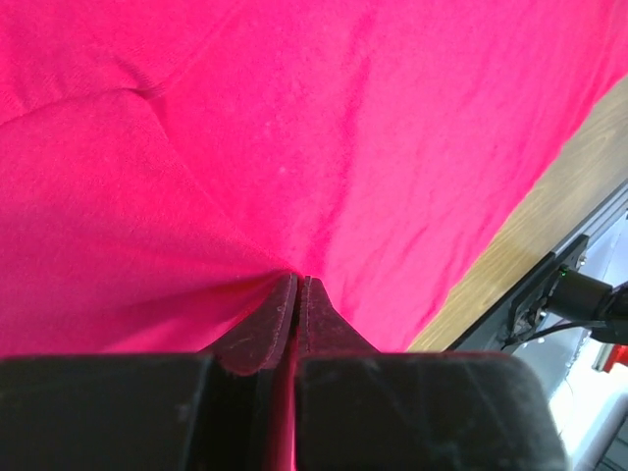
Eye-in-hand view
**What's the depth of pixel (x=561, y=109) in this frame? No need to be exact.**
0.32 meters

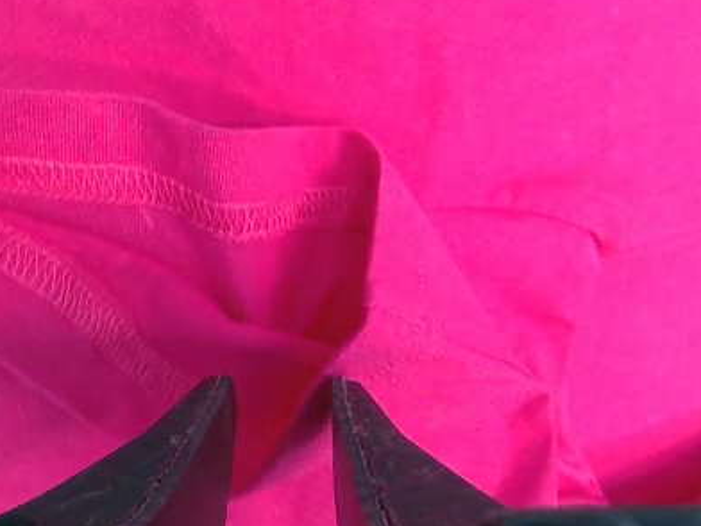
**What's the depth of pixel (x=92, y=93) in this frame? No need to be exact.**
0.14 meters

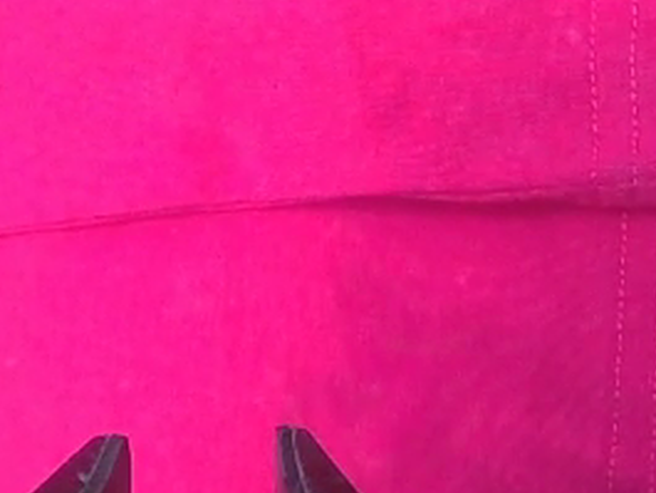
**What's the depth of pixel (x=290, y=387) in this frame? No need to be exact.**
0.22 meters

